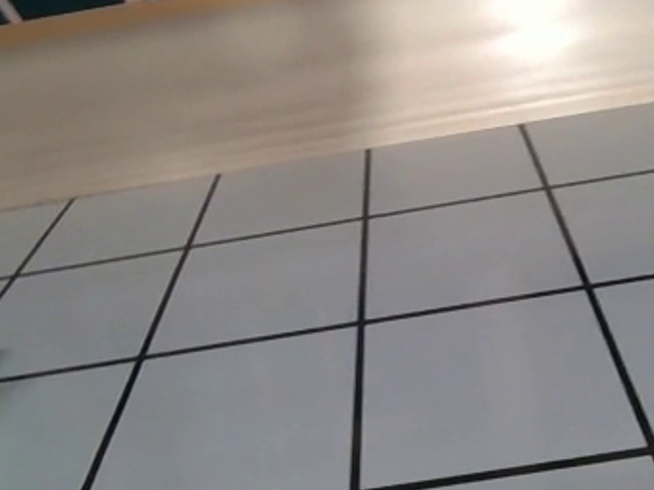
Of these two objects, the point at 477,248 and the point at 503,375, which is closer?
the point at 503,375

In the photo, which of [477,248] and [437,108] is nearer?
[477,248]

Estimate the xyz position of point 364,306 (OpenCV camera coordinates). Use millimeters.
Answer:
(17, 28, 345)

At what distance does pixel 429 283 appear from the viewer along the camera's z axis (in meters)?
0.349

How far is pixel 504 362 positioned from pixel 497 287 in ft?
0.175

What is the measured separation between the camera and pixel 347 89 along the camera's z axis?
489mm

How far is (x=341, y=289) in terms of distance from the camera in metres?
0.362

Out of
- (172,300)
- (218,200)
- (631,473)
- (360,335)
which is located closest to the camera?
(631,473)

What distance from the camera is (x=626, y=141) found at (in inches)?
17.11

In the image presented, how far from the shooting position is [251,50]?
48.3 centimetres

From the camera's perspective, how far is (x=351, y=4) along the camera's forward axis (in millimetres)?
465

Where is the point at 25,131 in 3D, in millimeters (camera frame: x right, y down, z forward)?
(-187, -70, 519)

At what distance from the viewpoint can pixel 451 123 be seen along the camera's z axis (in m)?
0.494

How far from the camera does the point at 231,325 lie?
356 mm

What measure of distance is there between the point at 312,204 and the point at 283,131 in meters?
0.077

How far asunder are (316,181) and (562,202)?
15.8cm

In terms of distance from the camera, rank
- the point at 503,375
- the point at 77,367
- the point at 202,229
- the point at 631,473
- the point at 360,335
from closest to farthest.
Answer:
1. the point at 631,473
2. the point at 503,375
3. the point at 360,335
4. the point at 77,367
5. the point at 202,229

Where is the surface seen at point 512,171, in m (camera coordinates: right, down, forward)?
(0.106, -0.042, 0.431)

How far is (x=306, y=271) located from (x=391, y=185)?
0.095m

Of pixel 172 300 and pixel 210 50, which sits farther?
pixel 210 50

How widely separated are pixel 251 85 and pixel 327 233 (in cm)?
12.9

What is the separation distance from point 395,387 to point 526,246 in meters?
0.111

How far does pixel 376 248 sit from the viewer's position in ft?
1.277
